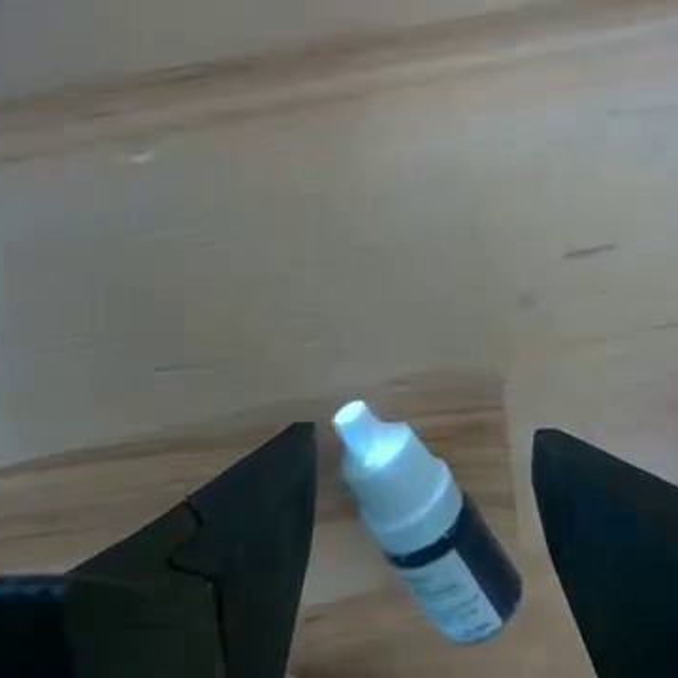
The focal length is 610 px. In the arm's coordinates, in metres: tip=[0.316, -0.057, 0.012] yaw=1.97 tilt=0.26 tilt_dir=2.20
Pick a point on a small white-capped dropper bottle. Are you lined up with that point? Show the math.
Small white-capped dropper bottle: at (420, 533)
Where the gripper would land: (427, 450)
Error right in the image ≈ -0.005 m
Error up in the image ≈ -0.010 m
Image right, in the arm's axes = (cos(yaw), sin(yaw)) = (cos(1.97), sin(1.97)) = (-0.389, 0.921)
Image up, in the arm's axes = (-sin(yaw), cos(yaw)) = (-0.921, -0.389)
Move = error right · image right + error up · image up = -0.005 · (-0.389, 0.921) + (-0.010) · (-0.921, -0.389) = (0.011, -0.001) m
Target = tip + move = (0.316, -0.057) + (0.011, -0.001) = (0.327, -0.058) m
Distance to move = √(0.011² + (-0.001)²) = 0.011 m
Lined up (within 0.02 m)? 0.011 < 0.02, so yes
